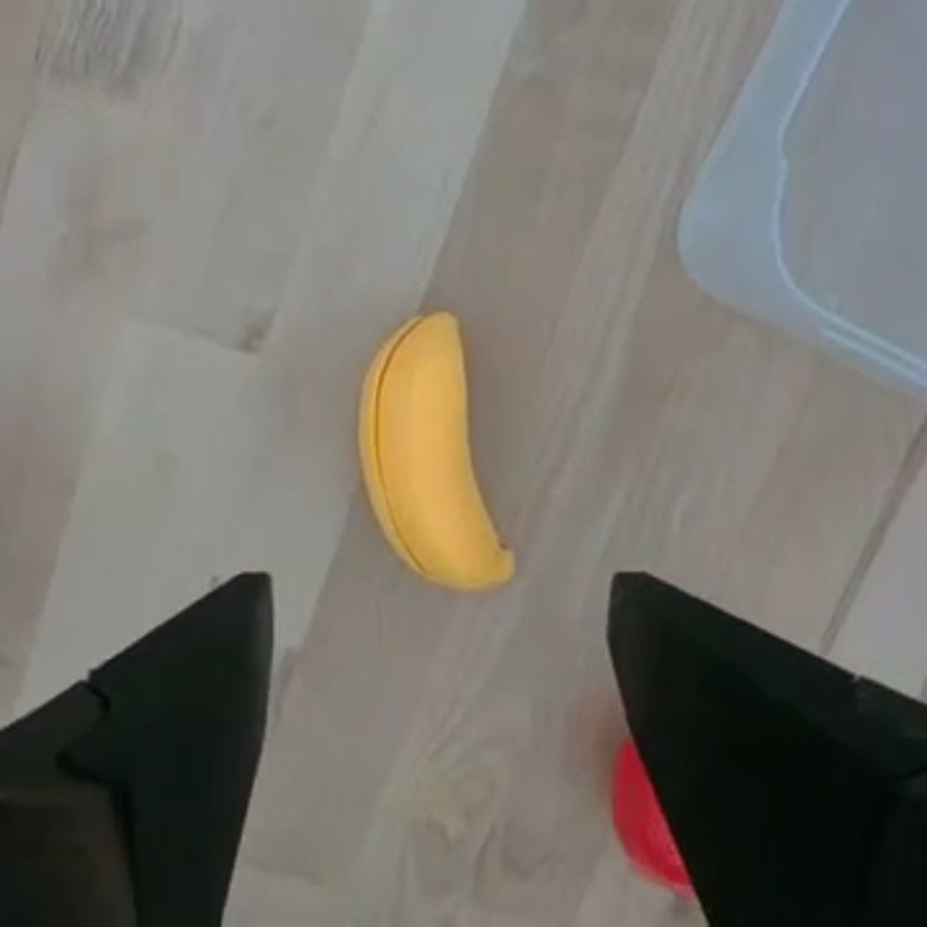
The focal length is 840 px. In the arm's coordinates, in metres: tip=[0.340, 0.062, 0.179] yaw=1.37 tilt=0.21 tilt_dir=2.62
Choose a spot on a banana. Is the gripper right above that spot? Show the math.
Banana: pixel (413, 395)
Where the gripper would land: (373, 458)
Error right in the image ≈ 0.012 m
Error up in the image ≈ 0.020 m
Image right, in the arm's axes = (cos(yaw), sin(yaw)) = (cos(1.37), sin(1.37)) = (0.199, 0.980)
Image up, in the arm's axes = (-sin(yaw), cos(yaw)) = (-0.980, 0.199)
Move = error right × image right + error up × image up = 0.012 × (0.199, 0.980) + 0.020 × (-0.980, 0.199) = (-0.017, 0.016) m
New position = tip + move = (0.340, 0.062) + (-0.017, 0.016) = (0.323, 0.078) m
Length of the move = √((-0.017)² + 0.016²) = 0.023 m
Lined up (within 0.02 m)? 0.023 ≥ 0.02, so no
